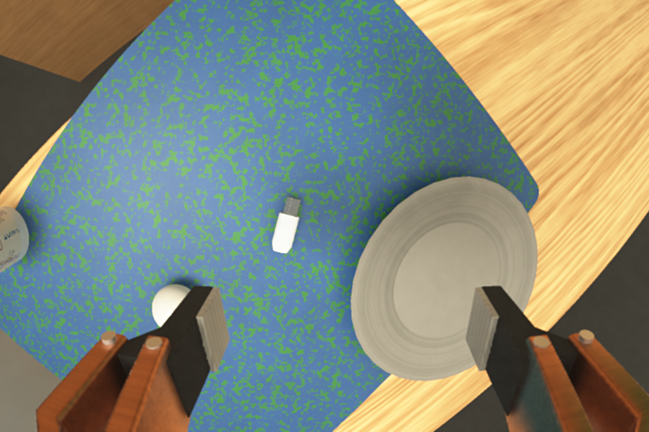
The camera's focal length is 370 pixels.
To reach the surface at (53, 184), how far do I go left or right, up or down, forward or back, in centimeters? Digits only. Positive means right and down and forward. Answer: [-26.1, -1.3, 14.9]
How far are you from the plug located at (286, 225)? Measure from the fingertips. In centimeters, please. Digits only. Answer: 20.2
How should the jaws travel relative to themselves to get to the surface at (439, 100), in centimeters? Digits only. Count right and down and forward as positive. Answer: [9.0, -6.1, 25.9]
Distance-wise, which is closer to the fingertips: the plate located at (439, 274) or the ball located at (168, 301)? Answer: ball
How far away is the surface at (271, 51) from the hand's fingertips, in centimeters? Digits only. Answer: 25.2
